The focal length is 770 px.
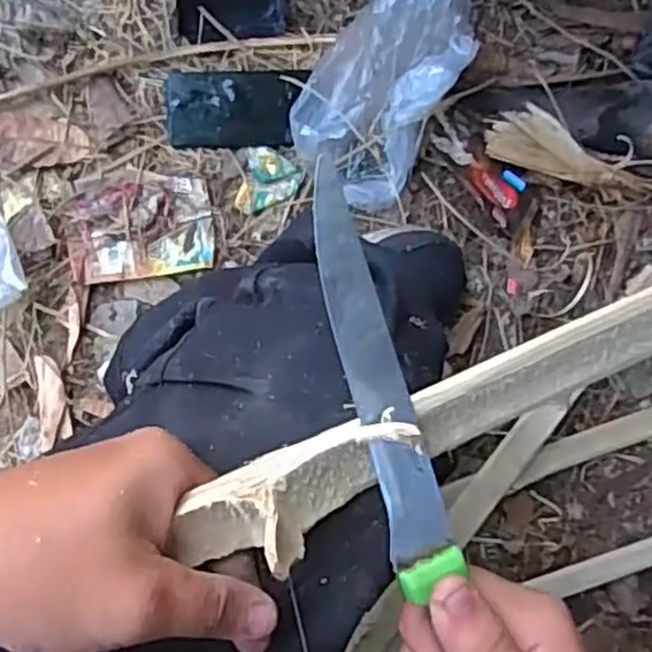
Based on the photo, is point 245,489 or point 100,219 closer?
point 245,489

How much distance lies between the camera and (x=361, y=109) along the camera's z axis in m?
0.735

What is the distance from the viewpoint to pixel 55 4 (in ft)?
2.548

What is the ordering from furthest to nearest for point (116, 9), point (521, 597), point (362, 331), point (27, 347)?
point (116, 9) > point (27, 347) > point (521, 597) > point (362, 331)

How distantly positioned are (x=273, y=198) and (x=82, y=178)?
0.638ft

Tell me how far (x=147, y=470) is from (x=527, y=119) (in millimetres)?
659

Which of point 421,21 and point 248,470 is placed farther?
point 421,21

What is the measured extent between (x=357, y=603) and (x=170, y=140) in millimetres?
600

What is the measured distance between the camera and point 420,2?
716 millimetres

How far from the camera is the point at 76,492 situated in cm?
22.7

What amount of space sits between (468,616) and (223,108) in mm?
634

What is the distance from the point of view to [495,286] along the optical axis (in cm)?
78.2

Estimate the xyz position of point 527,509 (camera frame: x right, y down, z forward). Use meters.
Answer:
(0.193, 0.179, 0.765)

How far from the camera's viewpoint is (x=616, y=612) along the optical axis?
0.751 metres

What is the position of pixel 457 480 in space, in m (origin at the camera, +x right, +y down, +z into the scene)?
(0.122, 0.146, 0.737)

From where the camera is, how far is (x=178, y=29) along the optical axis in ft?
2.546

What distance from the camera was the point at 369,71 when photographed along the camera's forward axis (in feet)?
2.398

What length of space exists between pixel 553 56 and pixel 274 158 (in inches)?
12.49

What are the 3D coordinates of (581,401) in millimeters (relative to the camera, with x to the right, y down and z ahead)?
(246, 74, 770)

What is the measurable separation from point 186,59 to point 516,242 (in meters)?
0.387

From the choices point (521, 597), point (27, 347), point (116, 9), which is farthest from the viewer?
point (116, 9)

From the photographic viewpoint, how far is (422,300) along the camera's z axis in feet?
2.408
